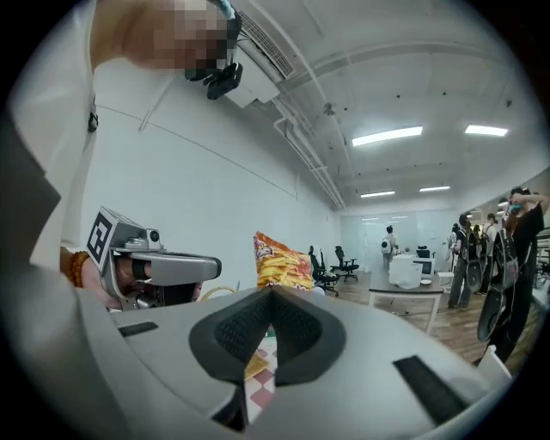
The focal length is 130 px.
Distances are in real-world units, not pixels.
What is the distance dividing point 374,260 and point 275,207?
390.0cm

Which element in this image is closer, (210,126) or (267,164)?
(210,126)

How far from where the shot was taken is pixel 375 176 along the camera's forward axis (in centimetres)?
329.1

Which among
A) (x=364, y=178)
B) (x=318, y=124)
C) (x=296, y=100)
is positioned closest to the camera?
(x=296, y=100)

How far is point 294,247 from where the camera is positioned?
2.363 m

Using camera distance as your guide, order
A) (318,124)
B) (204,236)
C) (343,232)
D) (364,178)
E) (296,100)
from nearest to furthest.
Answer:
(204,236) < (296,100) < (318,124) < (364,178) < (343,232)

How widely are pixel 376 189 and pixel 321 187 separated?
6.884 feet

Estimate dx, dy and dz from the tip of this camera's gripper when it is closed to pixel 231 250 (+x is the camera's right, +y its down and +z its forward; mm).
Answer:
(-453, 297, 1249)

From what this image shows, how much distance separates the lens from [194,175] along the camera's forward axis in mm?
1086

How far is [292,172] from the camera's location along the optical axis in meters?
2.455

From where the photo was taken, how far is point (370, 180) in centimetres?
352.7

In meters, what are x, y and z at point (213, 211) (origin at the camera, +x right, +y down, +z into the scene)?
(-0.603, -0.067, 1.227)

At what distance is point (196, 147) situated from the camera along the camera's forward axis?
3.565 feet

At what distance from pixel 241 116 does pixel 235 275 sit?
2103mm

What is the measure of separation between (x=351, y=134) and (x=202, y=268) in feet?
10.421

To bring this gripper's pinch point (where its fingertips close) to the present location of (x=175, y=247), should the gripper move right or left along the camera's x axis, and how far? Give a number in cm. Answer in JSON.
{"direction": "left", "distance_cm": 81.4}

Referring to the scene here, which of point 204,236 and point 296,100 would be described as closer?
point 204,236

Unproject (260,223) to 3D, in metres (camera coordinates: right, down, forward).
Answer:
(-0.175, 0.072, 1.732)

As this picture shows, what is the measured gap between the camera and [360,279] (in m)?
3.205

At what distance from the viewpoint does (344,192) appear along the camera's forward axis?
4.547 m

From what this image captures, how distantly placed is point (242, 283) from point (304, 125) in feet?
8.529

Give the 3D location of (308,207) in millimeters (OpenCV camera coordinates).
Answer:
(777, -249, 2870)

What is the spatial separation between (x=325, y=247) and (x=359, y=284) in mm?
1394

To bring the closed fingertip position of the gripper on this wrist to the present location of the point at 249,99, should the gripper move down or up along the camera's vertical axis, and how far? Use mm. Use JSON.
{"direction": "up", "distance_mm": 1481}

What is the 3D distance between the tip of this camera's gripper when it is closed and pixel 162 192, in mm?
1212

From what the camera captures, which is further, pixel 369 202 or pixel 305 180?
pixel 369 202

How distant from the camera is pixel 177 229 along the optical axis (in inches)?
37.42
